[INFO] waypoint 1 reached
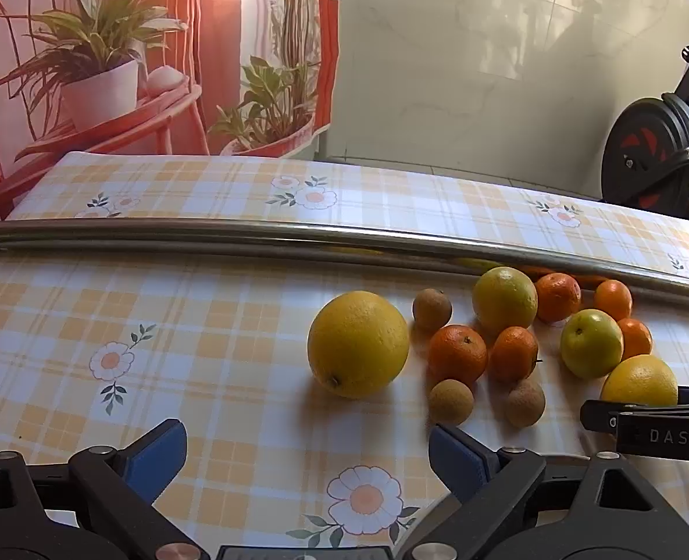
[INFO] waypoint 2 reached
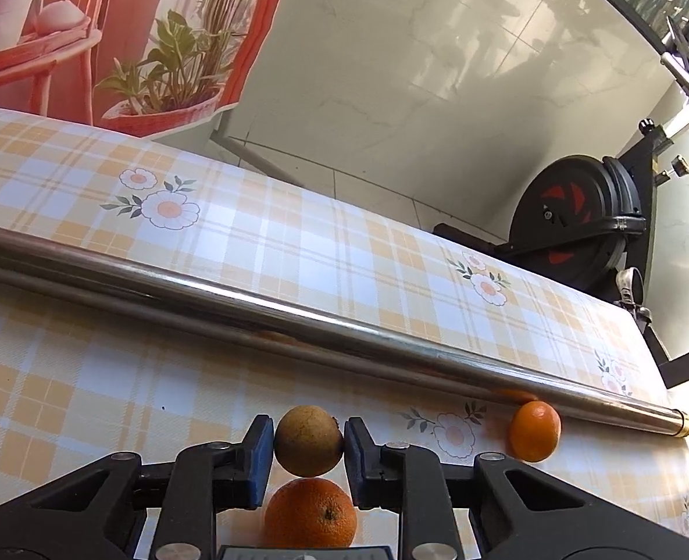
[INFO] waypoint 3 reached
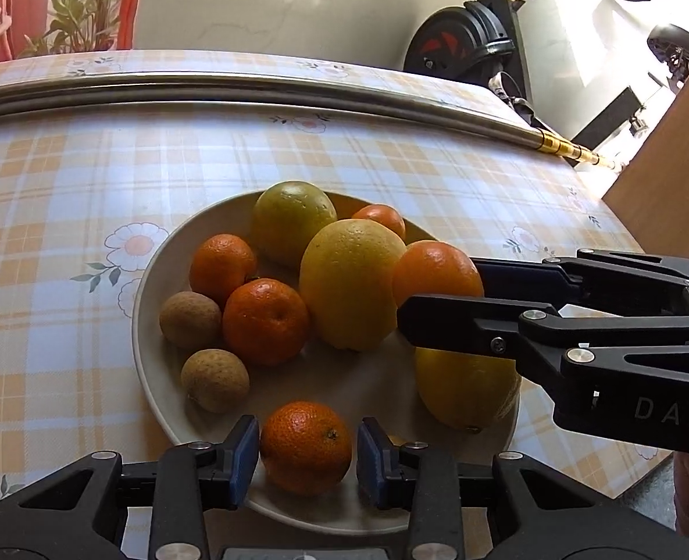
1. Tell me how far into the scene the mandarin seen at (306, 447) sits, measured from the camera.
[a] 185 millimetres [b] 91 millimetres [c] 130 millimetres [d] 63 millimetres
c
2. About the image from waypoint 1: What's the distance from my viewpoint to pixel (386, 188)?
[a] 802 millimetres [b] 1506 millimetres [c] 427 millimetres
c
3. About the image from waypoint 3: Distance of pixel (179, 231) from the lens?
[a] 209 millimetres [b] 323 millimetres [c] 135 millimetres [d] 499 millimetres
a
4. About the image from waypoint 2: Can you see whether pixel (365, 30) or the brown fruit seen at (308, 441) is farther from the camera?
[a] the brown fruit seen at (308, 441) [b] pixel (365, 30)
b
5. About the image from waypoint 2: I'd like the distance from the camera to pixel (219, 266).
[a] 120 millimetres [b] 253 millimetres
b
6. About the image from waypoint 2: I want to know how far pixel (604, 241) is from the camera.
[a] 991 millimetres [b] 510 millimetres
a
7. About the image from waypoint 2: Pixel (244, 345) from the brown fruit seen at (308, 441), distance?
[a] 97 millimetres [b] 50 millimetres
a
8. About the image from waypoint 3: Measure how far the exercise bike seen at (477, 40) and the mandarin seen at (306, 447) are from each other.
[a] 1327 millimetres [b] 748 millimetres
a
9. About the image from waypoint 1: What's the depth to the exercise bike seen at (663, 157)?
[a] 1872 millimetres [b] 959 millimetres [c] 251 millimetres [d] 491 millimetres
b
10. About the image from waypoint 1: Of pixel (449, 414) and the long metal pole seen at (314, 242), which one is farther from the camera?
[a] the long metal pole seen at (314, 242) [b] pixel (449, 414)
a
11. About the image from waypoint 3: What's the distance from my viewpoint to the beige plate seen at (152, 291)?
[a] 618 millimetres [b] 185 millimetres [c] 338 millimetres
b
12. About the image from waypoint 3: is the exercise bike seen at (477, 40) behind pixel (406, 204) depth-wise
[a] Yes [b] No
a
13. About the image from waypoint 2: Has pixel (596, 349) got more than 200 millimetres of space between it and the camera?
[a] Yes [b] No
a
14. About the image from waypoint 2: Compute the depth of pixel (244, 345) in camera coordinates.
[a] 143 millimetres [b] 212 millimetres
b
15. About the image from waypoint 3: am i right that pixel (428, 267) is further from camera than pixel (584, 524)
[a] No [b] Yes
b
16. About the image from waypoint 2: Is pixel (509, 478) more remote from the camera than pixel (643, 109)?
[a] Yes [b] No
b
